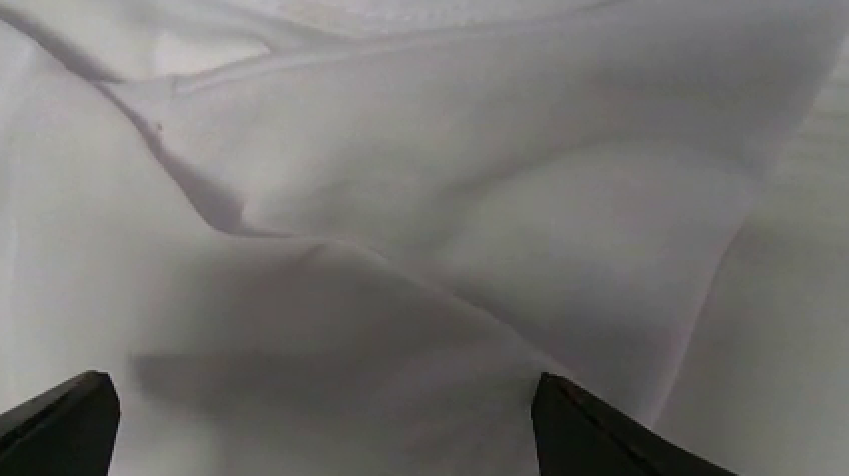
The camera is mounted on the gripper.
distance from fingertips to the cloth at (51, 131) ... 0.085 meters
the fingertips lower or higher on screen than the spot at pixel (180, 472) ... higher
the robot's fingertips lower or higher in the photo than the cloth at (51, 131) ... lower
